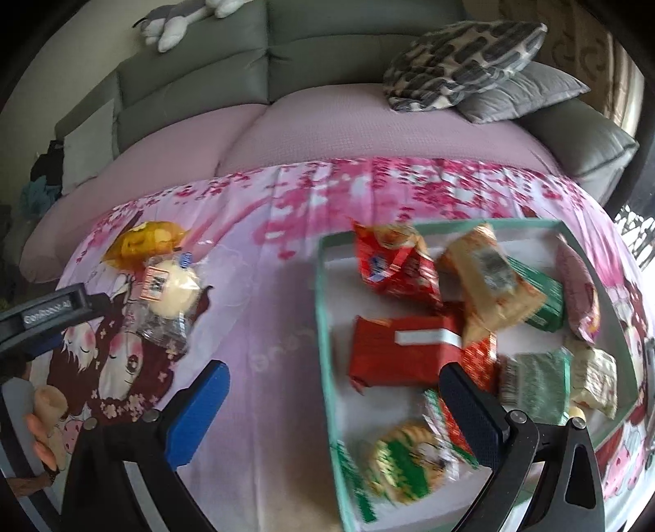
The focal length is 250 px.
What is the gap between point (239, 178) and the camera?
32.8 centimetres

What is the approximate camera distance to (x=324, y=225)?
0.25 meters

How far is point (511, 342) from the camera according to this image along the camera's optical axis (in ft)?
0.54

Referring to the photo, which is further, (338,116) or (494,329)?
(338,116)

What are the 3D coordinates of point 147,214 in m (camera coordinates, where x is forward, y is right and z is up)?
(0.311, -0.295, 0.119)

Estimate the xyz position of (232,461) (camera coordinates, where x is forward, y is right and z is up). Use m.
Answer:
(0.141, -0.072, -0.125)

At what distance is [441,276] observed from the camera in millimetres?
185

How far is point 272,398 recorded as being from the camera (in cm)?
16.6

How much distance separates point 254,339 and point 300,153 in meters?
0.31

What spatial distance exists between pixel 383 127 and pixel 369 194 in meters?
0.21

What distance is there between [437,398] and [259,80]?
1011 mm

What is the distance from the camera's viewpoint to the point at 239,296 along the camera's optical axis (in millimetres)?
217

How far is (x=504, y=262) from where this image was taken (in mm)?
138

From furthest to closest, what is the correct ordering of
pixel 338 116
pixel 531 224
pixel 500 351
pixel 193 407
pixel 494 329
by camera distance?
1. pixel 338 116
2. pixel 531 224
3. pixel 500 351
4. pixel 494 329
5. pixel 193 407

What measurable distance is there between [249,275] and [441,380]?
18.8 cm

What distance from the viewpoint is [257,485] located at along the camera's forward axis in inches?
5.11

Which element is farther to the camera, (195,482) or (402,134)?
(402,134)

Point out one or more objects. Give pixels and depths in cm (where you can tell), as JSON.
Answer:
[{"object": "bun", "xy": [172, 288], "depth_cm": 18.9}, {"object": "mint-green tray", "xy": [323, 327], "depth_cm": 16.3}, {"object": "yellow snack", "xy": [145, 242], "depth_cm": 22.1}, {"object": "plush toy", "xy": [179, 20]}, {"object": "red box", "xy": [403, 348], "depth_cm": 14.5}]
